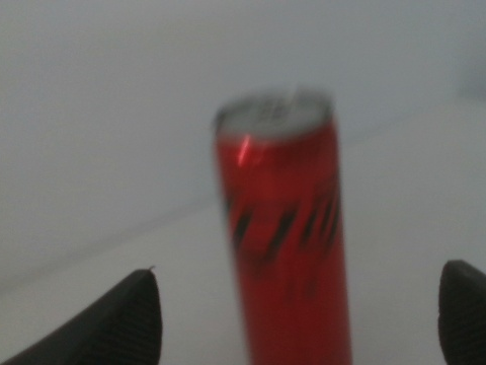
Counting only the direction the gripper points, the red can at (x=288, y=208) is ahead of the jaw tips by 3.1 in.
